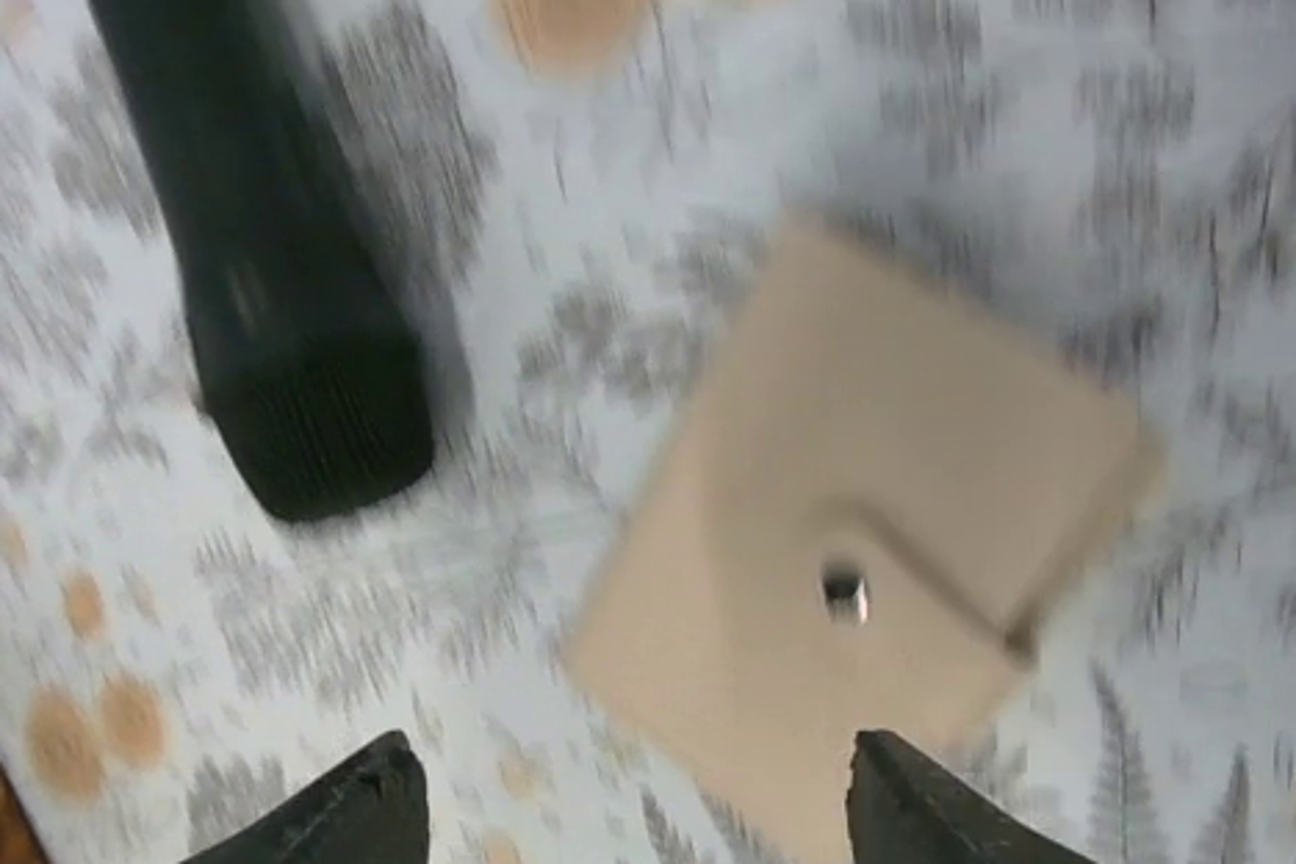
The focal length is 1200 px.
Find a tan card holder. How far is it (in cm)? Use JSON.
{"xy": [904, 472], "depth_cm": 20.9}
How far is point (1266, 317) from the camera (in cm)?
19.0
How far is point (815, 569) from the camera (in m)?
0.218
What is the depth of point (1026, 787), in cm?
22.6
